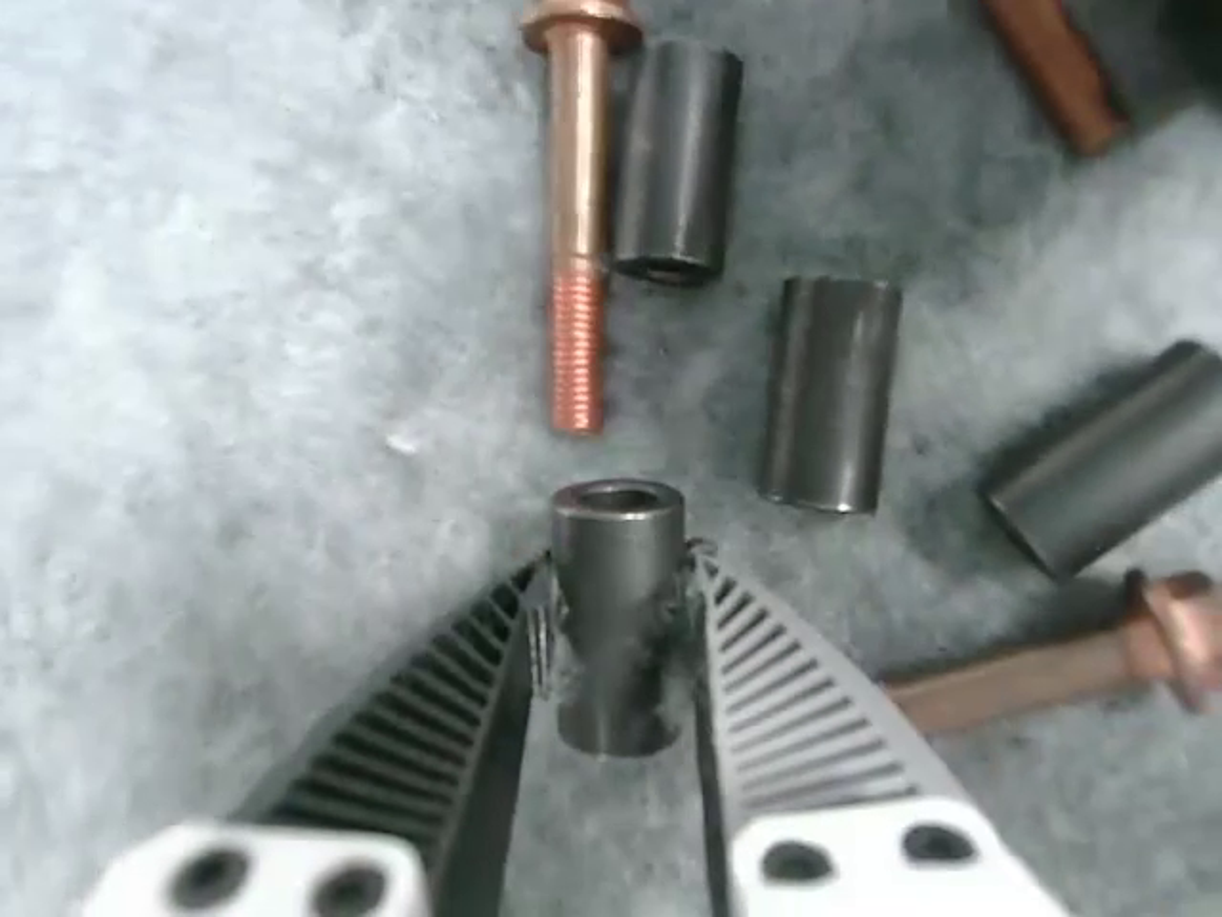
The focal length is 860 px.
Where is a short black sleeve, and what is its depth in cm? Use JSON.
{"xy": [615, 616], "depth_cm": 11.5}
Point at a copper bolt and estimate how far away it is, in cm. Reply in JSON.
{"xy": [573, 213], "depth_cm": 13.9}
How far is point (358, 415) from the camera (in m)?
0.158
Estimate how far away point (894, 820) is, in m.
0.077
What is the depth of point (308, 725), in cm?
16.1
